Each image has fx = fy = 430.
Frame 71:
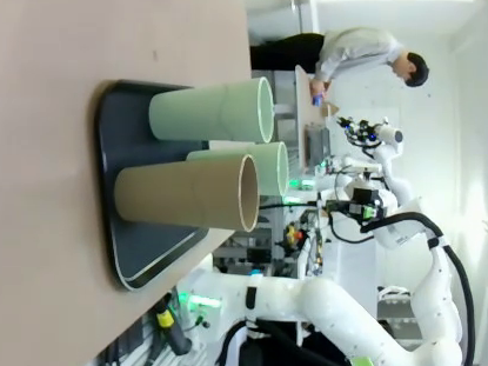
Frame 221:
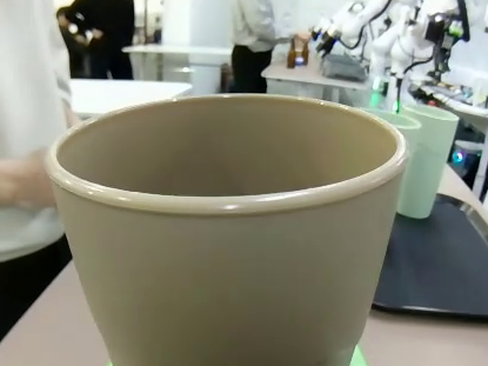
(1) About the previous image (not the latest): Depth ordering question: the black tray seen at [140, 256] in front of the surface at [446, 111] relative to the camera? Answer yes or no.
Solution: yes
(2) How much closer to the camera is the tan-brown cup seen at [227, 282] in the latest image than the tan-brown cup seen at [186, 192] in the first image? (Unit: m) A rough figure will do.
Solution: 0.4 m
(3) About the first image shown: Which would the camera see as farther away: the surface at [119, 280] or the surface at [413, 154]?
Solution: the surface at [413, 154]
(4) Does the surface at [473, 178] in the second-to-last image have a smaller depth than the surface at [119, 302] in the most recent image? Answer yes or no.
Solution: no
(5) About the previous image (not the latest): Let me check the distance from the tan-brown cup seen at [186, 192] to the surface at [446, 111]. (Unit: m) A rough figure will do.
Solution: approx. 4.9 m
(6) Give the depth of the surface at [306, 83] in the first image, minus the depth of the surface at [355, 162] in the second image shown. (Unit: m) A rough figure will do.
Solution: 2.4 m
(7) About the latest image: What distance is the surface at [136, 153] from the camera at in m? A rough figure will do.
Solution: approx. 0.1 m
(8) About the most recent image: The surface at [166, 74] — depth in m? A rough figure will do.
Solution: approx. 3.9 m
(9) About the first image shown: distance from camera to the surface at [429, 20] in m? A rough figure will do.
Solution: approx. 3.9 m
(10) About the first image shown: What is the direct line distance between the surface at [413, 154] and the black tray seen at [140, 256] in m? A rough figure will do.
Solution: approx. 4.7 m
